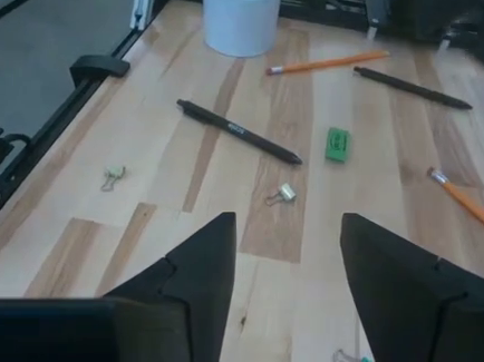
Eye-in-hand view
1. Where is the black pen at column 193, row 110 left-right relative to the gripper fingers, and how far?
[1] 2.9 inches right
[2] 2.9 inches left
[2] 2.9 inches left
2. Give the along-axis distance from the fingertip plane to the black pen at column 193, row 110.
[1] 10.5 inches
[2] 20.5 inches
[1] 10.5 inches
3. Depth estimate for the small metal clip at column 284, row 195, please.
[1] 8.1 inches
[2] 5.4 inches
[3] 12.2 inches
[4] 3.6 inches
[3] 12.2 inches
